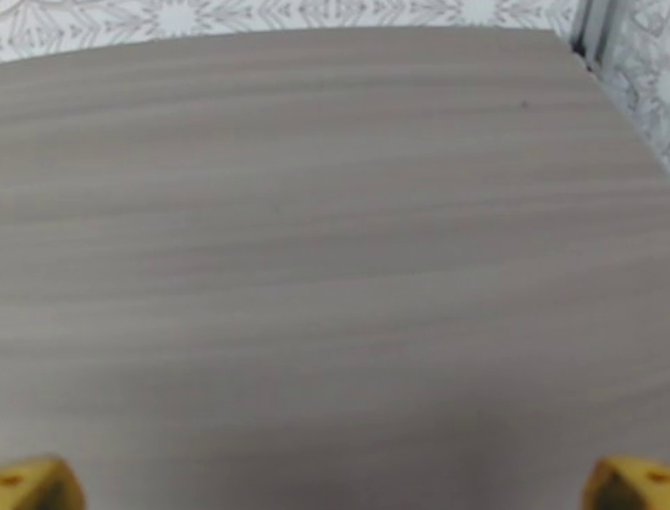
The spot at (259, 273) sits 249 millimetres from the camera.
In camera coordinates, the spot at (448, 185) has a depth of 292 millimetres.
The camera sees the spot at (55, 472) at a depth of 86 millimetres.
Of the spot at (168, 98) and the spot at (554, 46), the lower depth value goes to the spot at (168, 98).
